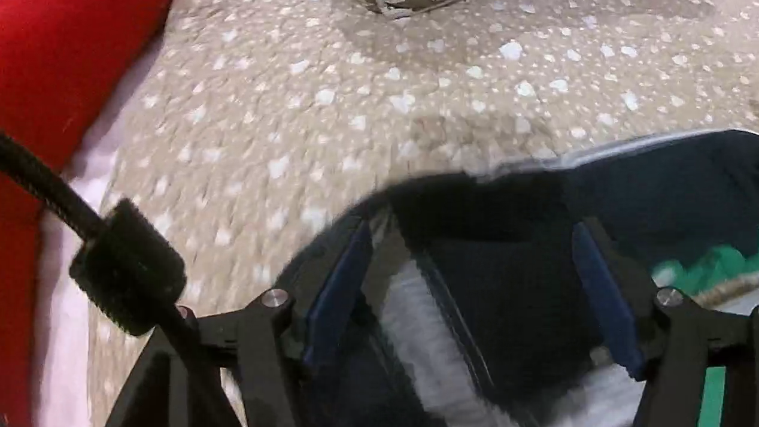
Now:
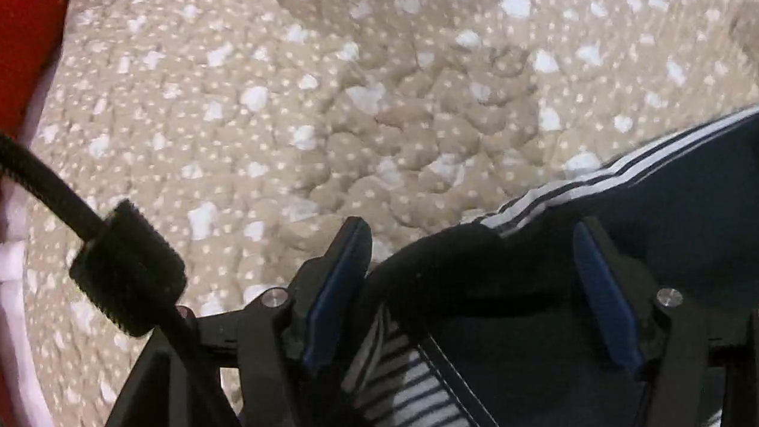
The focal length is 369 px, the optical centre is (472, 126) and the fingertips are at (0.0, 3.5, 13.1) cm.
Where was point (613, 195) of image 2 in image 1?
[564, 175]
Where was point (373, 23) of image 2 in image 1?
[411, 56]
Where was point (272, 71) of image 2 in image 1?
[338, 81]
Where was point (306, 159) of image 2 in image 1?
[358, 135]
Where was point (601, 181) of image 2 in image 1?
[551, 165]
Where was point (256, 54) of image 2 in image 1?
[327, 68]
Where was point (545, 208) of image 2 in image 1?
[506, 172]
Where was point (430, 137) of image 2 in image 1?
[441, 131]
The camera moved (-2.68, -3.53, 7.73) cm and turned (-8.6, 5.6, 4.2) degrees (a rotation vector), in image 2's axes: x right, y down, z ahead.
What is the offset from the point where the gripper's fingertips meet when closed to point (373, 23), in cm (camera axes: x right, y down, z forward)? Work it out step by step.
Same point in image 1: (411, 56)
Lens distortion: too large to triangulate
Depth ~ 18.1 cm
Right of the camera ~ -5.1 cm
Down from the camera ~ -5.3 cm
Offset = (right, down, depth) - fingertips = (-5.1, -5.3, 18.1) - (0.0, 3.5, 13.1) = (-5.1, -8.8, 5.0) cm
Between the fingers? no
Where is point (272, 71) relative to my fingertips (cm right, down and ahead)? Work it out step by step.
Same point in image 1: (338, 81)
Lens distortion: too large to triangulate
Depth ~ 16.3 cm
Right of the camera ~ -10.0 cm
Down from the camera ~ -2.8 cm
Offset = (right, down, depth) - fingertips = (-10.0, -2.8, 16.3) - (0.0, 3.5, 13.1) = (-10.0, -6.3, 3.2) cm
Between the fingers? no
